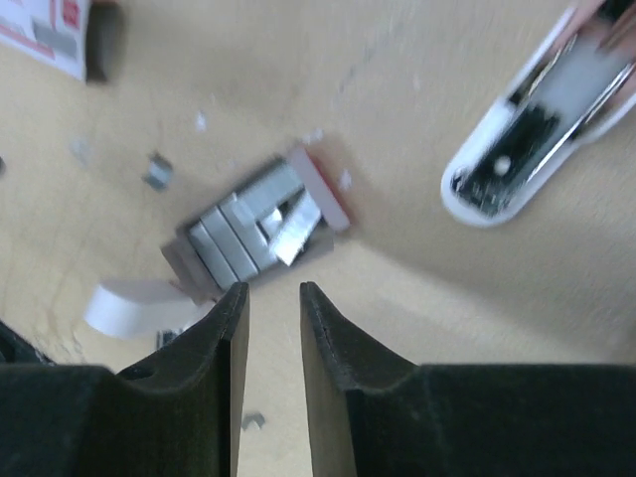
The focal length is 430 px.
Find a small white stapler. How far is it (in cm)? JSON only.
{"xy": [616, 40], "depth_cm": 10.2}
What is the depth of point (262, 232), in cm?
19.1
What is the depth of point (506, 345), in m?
0.165
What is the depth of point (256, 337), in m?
0.223
